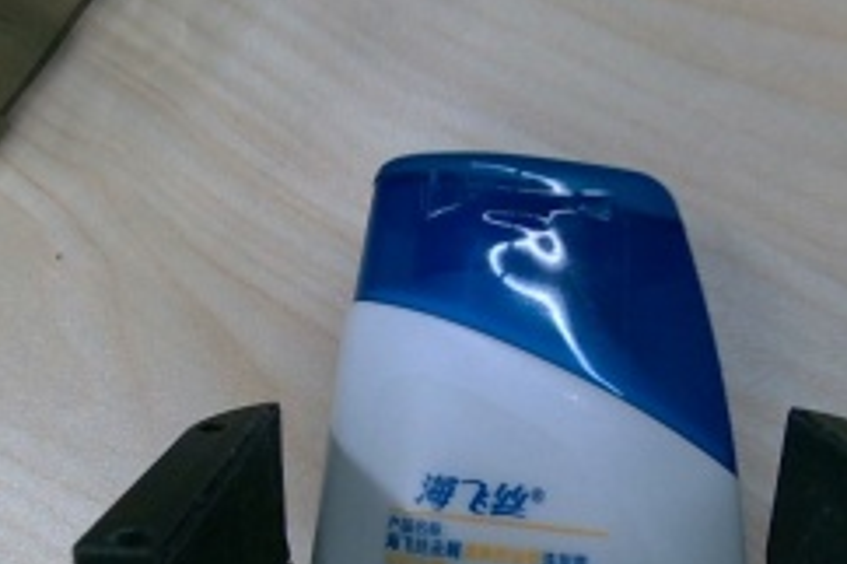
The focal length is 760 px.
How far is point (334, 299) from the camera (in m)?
0.128
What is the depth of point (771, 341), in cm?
12.2
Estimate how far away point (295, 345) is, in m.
0.127
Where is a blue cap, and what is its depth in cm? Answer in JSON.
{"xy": [530, 246], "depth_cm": 9.1}
